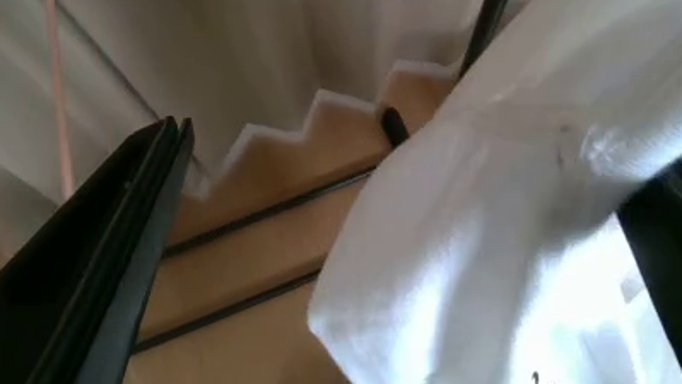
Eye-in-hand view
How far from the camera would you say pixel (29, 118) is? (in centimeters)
approximately 85.2 centimeters

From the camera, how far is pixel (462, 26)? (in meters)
approximately 1.152 meters

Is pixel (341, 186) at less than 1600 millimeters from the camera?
yes

